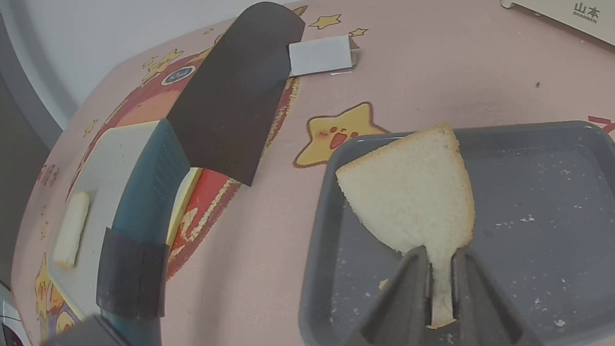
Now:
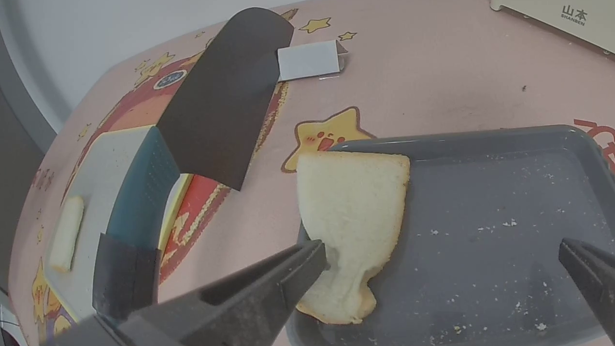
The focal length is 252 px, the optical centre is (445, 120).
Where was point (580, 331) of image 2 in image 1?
[599, 328]
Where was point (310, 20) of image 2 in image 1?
[321, 16]
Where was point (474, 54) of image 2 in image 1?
[487, 51]
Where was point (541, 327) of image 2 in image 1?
[560, 323]
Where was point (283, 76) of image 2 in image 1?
[294, 71]
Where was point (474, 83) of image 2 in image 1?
[487, 80]
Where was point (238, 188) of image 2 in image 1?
[248, 183]
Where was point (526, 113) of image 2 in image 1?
[540, 110]
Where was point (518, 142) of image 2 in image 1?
[534, 138]
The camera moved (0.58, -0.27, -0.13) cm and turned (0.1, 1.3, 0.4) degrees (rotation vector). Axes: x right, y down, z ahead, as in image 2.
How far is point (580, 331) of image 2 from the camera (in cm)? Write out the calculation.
In image 1: (599, 328)
Lens distortion: too large to triangulate
Depth ≈ 7.9 cm
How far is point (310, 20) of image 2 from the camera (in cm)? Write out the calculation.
In image 1: (321, 16)
Lens distortion: too large to triangulate
Depth ≈ 29.9 cm
